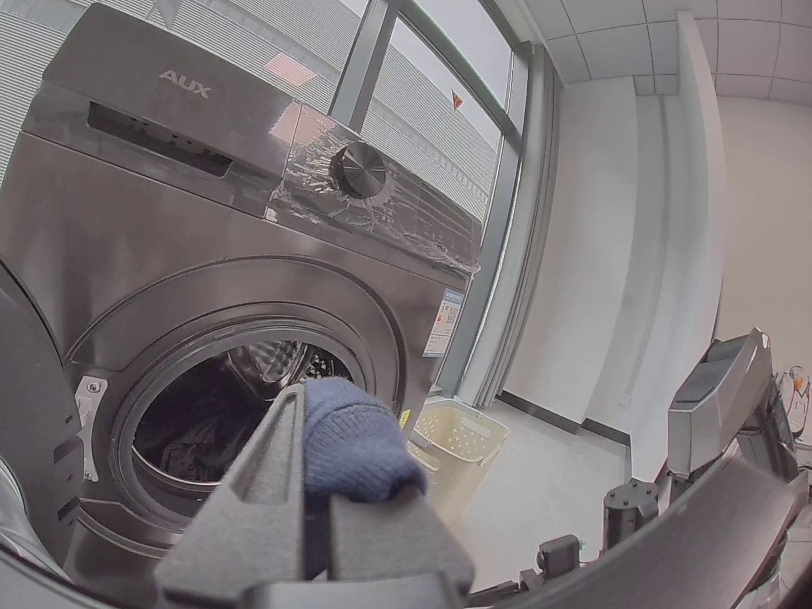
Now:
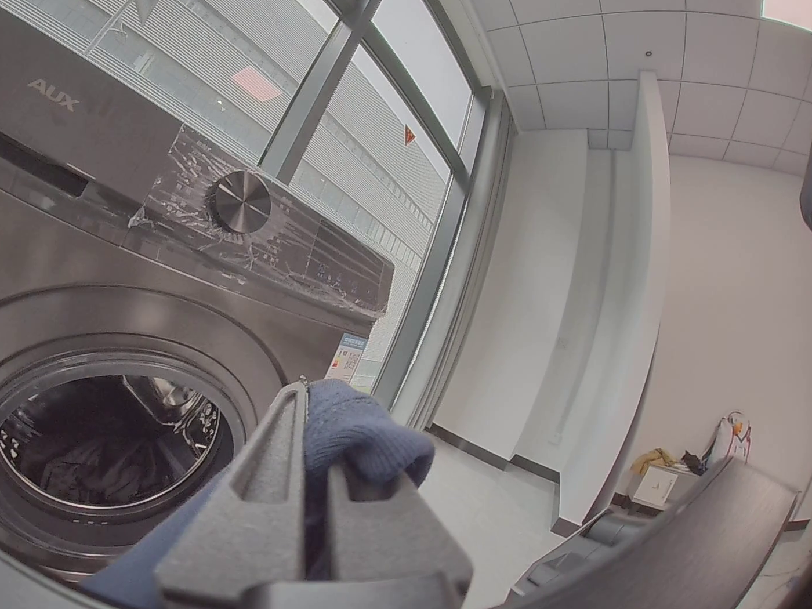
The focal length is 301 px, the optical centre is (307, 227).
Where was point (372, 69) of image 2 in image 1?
[410, 40]
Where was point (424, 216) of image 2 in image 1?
[477, 187]
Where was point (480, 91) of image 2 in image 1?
[520, 48]
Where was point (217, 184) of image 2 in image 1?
[341, 154]
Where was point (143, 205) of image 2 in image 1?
[282, 178]
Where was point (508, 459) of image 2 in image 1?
[579, 422]
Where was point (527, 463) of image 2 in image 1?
[598, 427]
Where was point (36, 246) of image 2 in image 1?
[185, 226]
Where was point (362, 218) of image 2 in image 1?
hidden
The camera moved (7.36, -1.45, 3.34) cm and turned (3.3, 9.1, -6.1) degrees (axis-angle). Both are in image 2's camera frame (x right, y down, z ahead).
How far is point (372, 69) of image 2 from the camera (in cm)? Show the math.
Same point in image 1: (410, 40)
Lens distortion: too large to triangulate
Depth ≈ 149.5 cm
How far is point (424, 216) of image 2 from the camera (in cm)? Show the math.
Same point in image 1: (477, 187)
Lens distortion: too large to triangulate
Depth ≈ 205.1 cm
